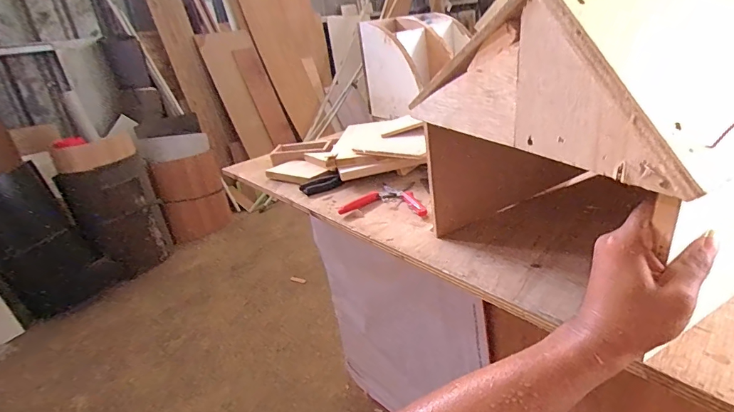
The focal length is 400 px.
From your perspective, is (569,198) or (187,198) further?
(187,198)

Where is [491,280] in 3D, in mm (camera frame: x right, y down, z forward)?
(151, 90, 482)

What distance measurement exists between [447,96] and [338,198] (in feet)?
1.222

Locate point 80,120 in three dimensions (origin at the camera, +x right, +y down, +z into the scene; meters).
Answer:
(-1.134, -0.340, 1.646)

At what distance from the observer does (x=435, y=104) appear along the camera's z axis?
46.4 cm

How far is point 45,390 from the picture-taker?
4.549 ft

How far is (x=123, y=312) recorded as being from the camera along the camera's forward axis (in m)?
1.670

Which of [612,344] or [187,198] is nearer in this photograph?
[612,344]

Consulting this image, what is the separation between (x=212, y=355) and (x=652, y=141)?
58.53 inches

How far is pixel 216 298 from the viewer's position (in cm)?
168.3

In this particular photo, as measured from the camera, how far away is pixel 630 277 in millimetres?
301

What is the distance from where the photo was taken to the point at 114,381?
4.623 ft

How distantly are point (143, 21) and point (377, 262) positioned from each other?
1.749 meters

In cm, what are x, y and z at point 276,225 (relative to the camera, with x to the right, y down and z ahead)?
(-47.5, 10.2, 215.8)

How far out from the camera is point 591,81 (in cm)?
28.7

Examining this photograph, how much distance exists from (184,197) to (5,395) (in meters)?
1.110

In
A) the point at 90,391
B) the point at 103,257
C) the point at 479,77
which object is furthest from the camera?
the point at 103,257

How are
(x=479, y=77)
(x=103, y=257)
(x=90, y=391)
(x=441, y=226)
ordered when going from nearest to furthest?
(x=479, y=77), (x=441, y=226), (x=90, y=391), (x=103, y=257)

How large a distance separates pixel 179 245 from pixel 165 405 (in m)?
1.128

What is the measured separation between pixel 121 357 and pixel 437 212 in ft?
4.644

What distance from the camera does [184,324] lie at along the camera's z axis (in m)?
1.564

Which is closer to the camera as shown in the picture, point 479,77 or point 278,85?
point 479,77

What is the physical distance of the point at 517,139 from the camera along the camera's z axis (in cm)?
37.1
